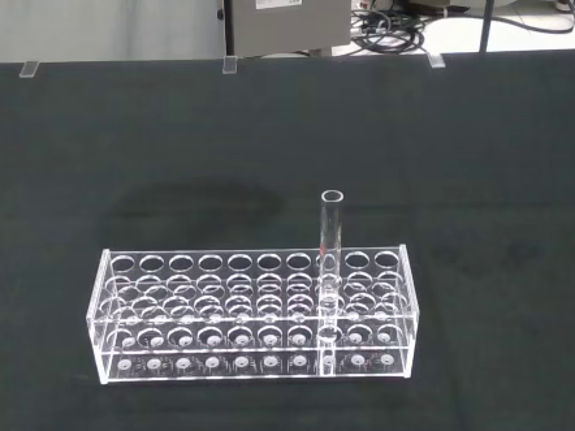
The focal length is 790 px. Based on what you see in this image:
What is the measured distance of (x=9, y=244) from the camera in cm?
76.5

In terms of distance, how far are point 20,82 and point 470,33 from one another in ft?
6.27

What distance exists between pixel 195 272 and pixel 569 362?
321 mm

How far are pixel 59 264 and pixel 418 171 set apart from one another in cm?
38.6

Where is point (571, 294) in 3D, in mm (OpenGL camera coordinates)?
(253, -71, -713)

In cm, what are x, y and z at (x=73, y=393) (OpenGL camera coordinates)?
(-16.9, -14.1, -62.3)

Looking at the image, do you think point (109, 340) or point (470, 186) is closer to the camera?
point (109, 340)

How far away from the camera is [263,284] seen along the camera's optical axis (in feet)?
2.22

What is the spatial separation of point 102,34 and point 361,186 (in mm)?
1227

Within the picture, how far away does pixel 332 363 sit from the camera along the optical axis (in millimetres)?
634

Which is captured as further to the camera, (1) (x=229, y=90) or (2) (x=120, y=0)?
(2) (x=120, y=0)

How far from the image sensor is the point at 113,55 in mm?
1921

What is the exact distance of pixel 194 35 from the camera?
1.98 meters

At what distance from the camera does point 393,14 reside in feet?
8.93

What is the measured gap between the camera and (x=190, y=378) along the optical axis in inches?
24.97

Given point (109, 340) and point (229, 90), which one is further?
point (229, 90)

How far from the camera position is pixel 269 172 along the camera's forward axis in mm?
860
